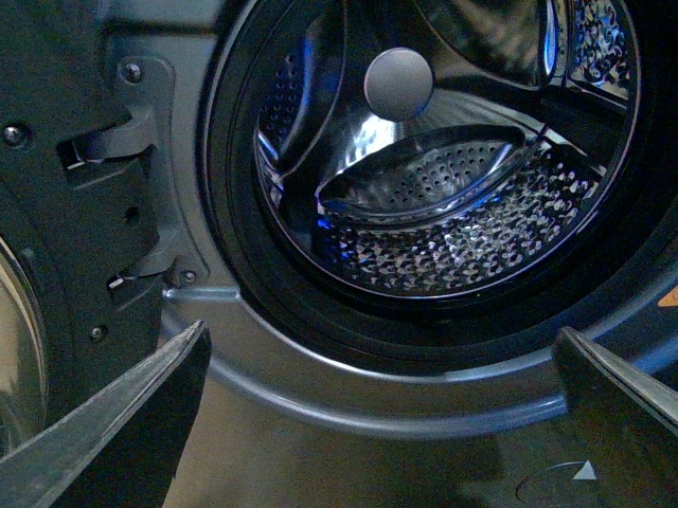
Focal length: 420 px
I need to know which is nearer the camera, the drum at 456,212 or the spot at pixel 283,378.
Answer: The spot at pixel 283,378
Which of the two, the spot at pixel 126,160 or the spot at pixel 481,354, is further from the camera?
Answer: The spot at pixel 481,354
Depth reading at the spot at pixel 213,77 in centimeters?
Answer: Around 23.9 cm
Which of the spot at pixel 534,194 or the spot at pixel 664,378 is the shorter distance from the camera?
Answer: The spot at pixel 664,378
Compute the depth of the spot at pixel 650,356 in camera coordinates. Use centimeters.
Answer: Around 37.2 cm
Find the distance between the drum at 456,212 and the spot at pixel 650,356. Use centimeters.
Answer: Around 42.9 cm
